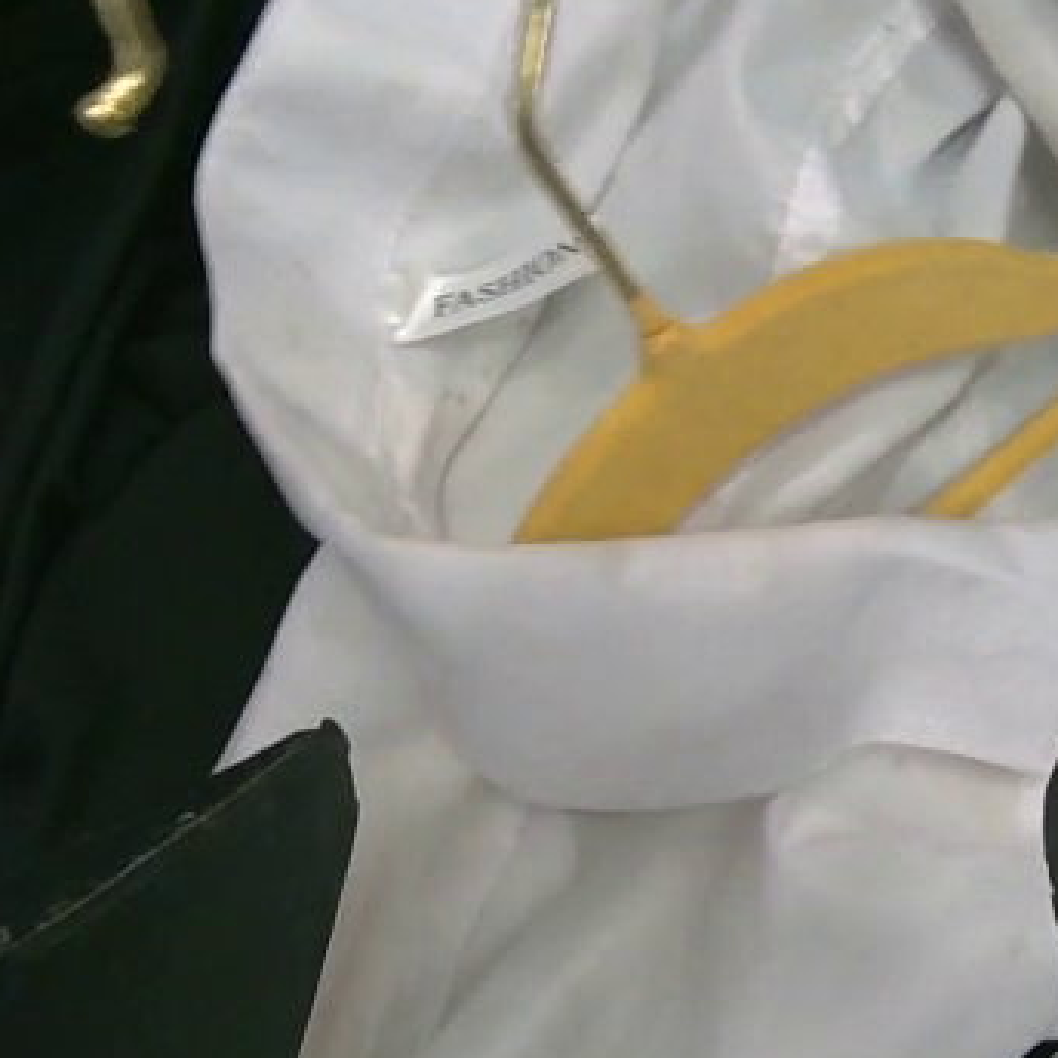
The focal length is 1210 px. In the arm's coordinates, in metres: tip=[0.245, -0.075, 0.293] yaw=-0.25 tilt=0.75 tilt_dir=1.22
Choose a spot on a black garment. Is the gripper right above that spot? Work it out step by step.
Black garment: at (29, 552)
Going straight down, the gripper lands at: (679, 718)
Error right in the picture ≈ -0.122 m
Error up in the picture ≈ 0.020 m
Picture right, in the arm's axes = (cos(yaw), sin(yaw)) = (cos(-0.25), sin(-0.25)) = (0.969, -0.247)
Picture up, in the arm's axes = (-sin(yaw), cos(yaw)) = (0.247, 0.969)
Move = error right × picture right + error up × picture up = -0.122 × (0.969, -0.247) + 0.020 × (0.247, 0.969) = (-0.113, 0.050) m
Goal = tip + move = (0.245, -0.075) + (-0.113, 0.050) = (0.132, -0.025) m
Distance to move = √((-0.113)² + 0.050²) = 0.124 m
Lined up (within 0.02 m)? 0.124 ≥ 0.02, so no
